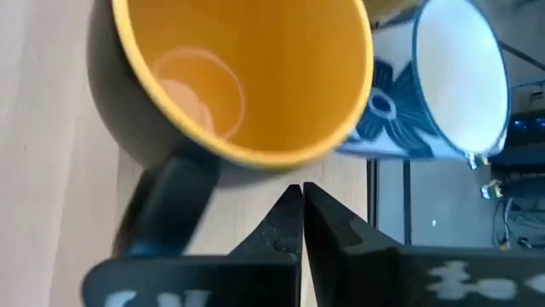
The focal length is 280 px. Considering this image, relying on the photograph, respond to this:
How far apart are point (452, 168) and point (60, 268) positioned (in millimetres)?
2332

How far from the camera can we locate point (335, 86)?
10.6 cm

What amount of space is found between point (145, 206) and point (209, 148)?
0.028 m

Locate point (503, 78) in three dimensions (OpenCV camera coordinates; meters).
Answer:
(0.119, -0.038, 0.140)

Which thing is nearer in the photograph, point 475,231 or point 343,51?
point 343,51

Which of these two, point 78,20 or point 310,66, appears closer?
point 310,66

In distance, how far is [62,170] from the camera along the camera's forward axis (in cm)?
25.7

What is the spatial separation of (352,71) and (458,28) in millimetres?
72

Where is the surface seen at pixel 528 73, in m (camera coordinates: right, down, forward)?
(2.592, -0.794, 2.771)

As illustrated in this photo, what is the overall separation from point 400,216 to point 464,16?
5.831ft

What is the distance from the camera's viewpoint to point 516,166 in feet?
7.446

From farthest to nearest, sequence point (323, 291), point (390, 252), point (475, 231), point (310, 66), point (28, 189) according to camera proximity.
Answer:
point (475, 231) → point (28, 189) → point (310, 66) → point (323, 291) → point (390, 252)

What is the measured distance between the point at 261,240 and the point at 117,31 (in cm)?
6.1

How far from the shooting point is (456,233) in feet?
6.484

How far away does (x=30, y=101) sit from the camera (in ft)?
0.821

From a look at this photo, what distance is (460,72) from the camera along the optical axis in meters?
0.128

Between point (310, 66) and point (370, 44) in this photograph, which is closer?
point (370, 44)

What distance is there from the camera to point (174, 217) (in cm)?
8.3

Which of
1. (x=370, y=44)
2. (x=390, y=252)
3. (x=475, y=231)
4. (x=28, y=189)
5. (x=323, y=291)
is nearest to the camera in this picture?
(x=390, y=252)

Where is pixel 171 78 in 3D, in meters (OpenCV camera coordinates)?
(-0.053, -0.039, 0.145)

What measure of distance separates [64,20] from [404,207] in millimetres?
1841

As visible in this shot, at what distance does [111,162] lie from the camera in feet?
0.909

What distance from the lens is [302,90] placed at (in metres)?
0.123
